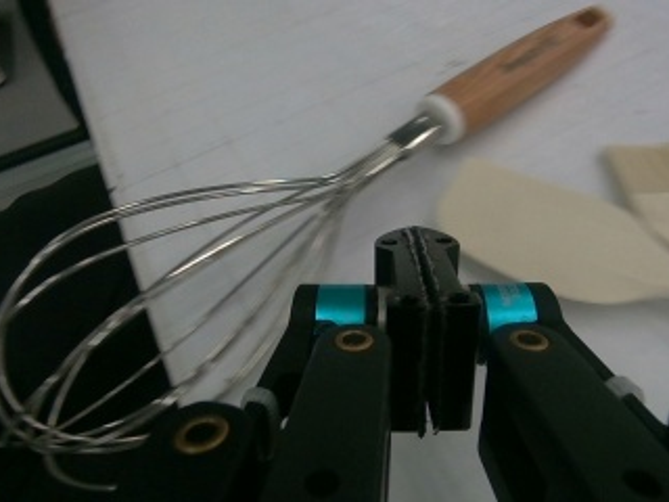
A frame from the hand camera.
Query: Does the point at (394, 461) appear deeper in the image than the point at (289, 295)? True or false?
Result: False.
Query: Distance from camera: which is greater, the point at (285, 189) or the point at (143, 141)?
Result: The point at (143, 141).
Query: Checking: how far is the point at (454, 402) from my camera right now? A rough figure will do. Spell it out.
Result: Eight centimetres.
